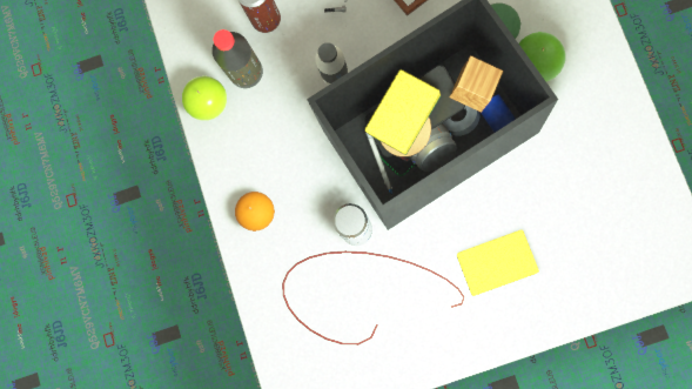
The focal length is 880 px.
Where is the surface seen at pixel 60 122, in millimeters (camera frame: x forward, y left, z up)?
(2206, 714, 180)

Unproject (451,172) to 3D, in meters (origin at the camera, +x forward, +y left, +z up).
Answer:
(1.283, -0.154, 0.033)

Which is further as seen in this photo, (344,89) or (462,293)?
(462,293)

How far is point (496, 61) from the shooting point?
1405 mm

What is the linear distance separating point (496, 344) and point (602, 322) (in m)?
0.17

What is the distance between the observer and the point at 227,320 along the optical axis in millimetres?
2094

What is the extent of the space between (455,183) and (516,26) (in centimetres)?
27.7

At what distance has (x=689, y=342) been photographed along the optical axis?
1992mm

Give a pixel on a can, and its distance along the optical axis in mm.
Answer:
(353, 225), 1334 mm

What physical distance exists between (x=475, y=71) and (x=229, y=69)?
0.40 meters

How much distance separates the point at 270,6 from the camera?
1445mm

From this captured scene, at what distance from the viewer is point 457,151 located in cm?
146.9

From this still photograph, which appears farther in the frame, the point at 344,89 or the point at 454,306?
the point at 454,306

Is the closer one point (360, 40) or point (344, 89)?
point (344, 89)

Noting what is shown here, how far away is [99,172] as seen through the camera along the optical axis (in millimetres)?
2177

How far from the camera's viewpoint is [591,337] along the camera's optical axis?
6.604 ft

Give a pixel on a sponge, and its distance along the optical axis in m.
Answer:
(497, 262), 1.408 m

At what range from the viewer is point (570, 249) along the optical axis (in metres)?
1.43

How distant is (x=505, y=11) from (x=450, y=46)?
0.11 metres
